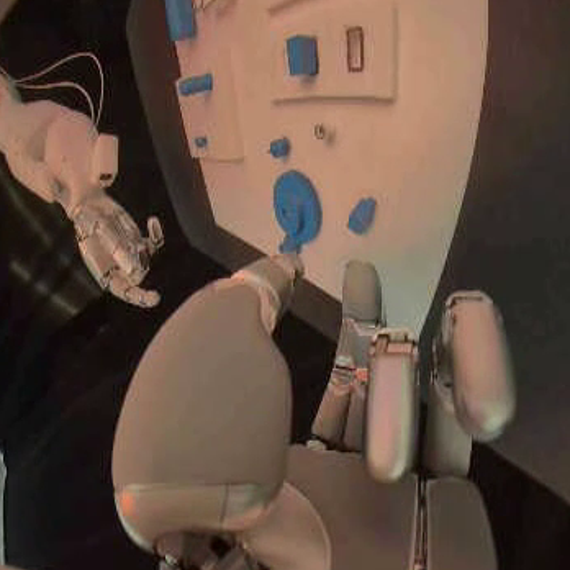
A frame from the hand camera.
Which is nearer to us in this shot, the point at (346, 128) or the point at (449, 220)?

the point at (449, 220)

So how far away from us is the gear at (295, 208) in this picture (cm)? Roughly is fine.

21 cm

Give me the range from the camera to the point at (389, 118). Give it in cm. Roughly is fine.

12 cm

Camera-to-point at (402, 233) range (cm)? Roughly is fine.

15 cm

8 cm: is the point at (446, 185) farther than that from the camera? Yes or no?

yes

